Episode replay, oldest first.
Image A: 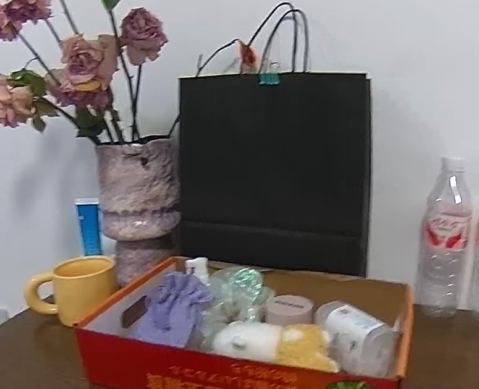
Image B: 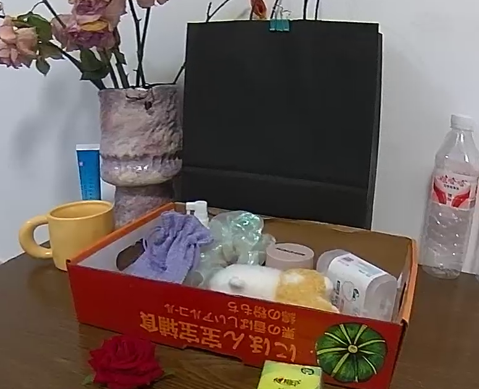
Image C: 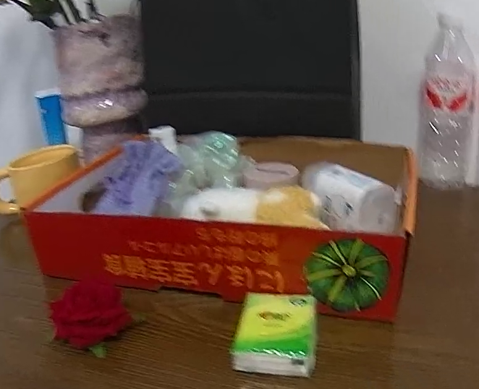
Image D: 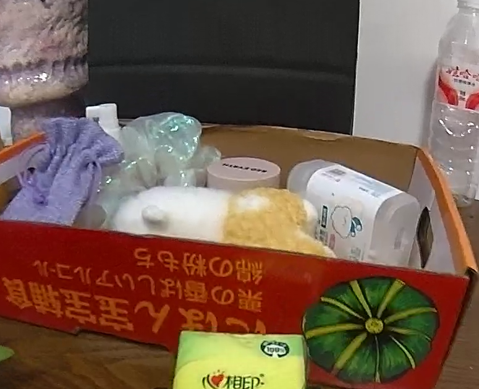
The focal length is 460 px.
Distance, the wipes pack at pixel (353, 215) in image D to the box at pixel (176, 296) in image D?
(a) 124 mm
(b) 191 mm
(a)

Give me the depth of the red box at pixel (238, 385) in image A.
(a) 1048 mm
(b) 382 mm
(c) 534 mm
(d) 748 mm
(b)

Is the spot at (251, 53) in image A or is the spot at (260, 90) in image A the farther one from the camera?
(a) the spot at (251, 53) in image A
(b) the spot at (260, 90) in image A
(a)

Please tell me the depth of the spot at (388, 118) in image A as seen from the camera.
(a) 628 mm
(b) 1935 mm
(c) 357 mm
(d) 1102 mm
(a)

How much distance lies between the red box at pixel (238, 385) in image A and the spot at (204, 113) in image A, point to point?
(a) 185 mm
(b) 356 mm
(b)

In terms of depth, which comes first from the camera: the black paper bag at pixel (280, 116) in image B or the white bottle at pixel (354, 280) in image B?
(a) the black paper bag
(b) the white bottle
(b)

